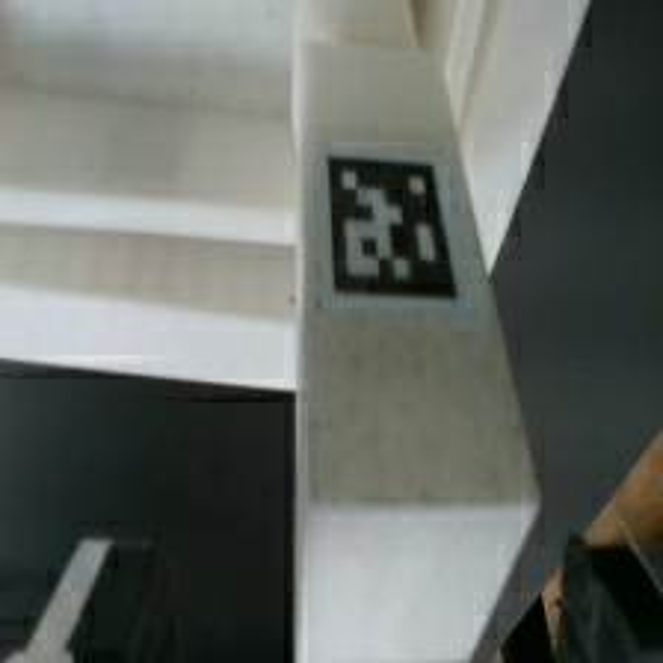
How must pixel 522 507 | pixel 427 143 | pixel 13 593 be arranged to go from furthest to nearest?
pixel 13 593 → pixel 427 143 → pixel 522 507

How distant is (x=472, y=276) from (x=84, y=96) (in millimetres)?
119

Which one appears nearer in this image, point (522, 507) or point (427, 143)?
point (522, 507)

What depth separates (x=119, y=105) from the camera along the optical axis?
140mm

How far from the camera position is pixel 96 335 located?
15.1 centimetres

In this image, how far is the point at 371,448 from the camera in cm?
6.5

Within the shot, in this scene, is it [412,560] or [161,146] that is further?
[161,146]

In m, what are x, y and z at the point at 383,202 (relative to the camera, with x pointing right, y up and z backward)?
(0.009, 0.013, -0.086)

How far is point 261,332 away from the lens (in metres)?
0.155

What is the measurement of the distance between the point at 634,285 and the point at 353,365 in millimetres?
178

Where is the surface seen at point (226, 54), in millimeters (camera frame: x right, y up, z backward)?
(-33, 46, -140)

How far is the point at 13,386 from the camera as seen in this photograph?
20.0 cm

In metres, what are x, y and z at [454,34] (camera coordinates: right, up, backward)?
(0.030, 0.041, -0.118)

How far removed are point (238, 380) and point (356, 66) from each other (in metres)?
0.084

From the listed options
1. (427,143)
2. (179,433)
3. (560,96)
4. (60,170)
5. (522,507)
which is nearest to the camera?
(522,507)

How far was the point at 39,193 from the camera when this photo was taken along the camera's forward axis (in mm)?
126

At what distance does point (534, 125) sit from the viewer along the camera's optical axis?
126 millimetres

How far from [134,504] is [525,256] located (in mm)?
203

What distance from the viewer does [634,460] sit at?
0.261 metres

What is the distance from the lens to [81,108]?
0.137 meters

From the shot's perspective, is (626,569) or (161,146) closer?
(626,569)

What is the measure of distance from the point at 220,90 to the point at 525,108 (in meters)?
0.089
